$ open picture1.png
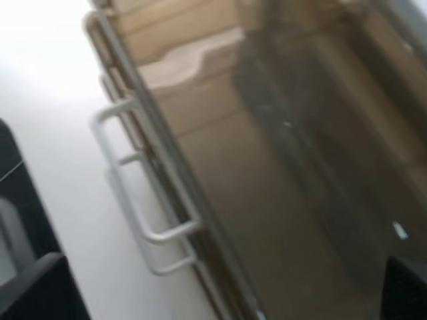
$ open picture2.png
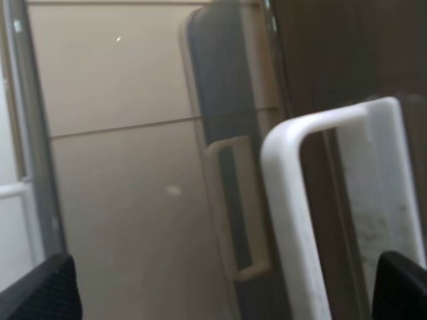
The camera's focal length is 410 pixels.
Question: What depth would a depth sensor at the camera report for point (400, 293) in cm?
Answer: 10.1 centimeters

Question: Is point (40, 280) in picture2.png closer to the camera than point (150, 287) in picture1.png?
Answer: Yes

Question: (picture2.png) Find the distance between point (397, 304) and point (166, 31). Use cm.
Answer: 27.3 centimeters

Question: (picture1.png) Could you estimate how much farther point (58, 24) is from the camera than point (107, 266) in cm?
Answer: 7.4 centimeters

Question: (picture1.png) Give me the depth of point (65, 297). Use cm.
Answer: 10.1 centimeters

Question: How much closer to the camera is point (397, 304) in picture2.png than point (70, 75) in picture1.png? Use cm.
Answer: 38.7 centimeters

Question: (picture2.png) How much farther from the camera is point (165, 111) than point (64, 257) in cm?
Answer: 20.9 centimeters

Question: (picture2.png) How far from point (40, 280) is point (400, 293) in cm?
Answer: 8.8 centimeters

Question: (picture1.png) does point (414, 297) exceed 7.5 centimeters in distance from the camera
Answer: Yes

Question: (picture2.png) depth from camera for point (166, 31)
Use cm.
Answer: 32.2 centimeters

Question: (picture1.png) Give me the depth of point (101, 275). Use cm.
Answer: 42.7 centimeters

